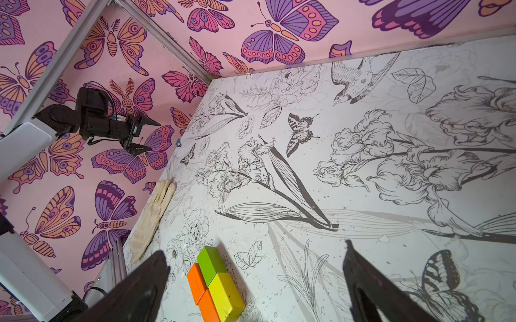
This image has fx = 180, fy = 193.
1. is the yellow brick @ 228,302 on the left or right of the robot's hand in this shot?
Left
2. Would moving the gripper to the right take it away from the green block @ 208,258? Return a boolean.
True
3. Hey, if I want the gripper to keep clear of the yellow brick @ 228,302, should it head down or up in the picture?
Up
